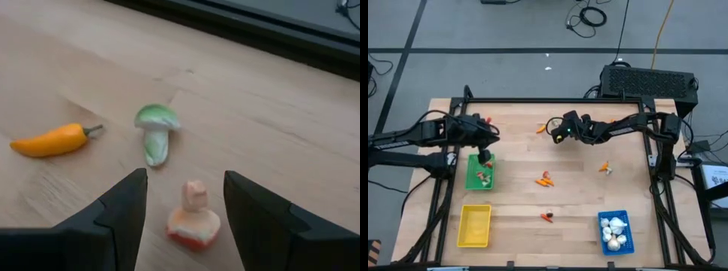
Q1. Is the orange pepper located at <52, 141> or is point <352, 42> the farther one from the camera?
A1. point <352, 42>

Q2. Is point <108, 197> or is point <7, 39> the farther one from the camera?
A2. point <7, 39>

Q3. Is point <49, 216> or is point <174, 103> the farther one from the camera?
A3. point <174, 103>

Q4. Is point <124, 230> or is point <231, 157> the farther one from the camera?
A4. point <231, 157>

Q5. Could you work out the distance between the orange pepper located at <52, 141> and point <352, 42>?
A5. approx 214 millimeters

